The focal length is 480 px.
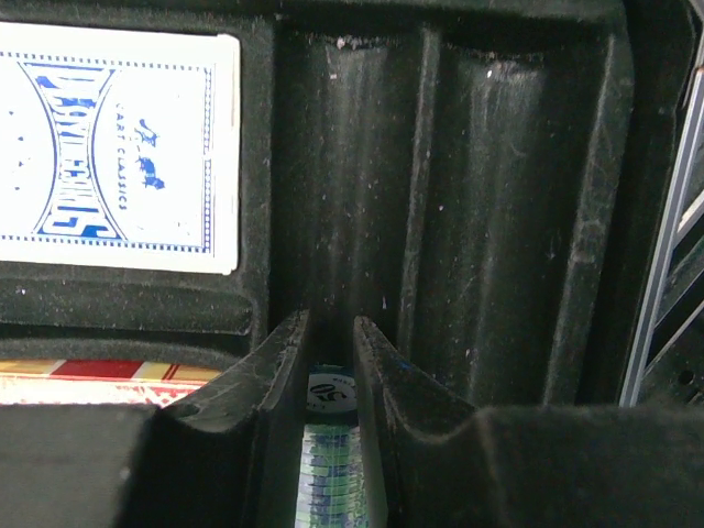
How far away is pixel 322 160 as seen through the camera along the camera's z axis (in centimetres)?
15.1

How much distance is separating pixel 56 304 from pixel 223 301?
0.188 ft

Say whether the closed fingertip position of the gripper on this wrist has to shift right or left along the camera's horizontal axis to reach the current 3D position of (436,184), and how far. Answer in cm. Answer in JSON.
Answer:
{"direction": "right", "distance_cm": 3.3}

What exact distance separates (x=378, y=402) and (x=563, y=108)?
0.344ft

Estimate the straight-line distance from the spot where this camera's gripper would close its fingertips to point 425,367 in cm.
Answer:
4.1

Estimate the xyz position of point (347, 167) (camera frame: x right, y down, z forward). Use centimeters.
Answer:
(-0.2, -3.1, 15.2)

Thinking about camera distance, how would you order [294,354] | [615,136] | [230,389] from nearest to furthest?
[230,389] → [294,354] → [615,136]

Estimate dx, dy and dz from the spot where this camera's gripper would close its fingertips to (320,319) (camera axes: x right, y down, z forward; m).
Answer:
(-0.003, 0.000, 0.011)

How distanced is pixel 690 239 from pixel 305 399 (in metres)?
0.155

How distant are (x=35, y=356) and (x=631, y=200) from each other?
0.184 metres

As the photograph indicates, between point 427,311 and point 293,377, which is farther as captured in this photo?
point 427,311

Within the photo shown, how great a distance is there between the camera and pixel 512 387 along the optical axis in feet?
0.530

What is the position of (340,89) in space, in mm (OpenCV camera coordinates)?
(-4, -54, 147)

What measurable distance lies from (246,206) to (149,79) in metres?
0.043

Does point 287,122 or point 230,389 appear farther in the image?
point 287,122

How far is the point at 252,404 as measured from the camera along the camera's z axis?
0.257ft

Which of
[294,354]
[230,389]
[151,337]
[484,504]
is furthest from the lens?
[151,337]

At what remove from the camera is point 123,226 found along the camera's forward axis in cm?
13.6

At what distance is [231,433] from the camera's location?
52mm

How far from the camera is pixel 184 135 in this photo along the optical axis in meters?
0.131

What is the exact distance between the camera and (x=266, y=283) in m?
0.143

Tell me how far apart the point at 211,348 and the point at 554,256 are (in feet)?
0.361

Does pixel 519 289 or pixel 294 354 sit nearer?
pixel 294 354

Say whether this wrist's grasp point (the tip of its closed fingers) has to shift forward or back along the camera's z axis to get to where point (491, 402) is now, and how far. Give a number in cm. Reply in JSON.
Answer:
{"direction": "forward", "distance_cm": 2.0}

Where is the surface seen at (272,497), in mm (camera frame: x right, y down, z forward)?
(-13, 39, 78)

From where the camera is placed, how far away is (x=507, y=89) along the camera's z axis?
0.489 feet

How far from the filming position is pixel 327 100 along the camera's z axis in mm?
147
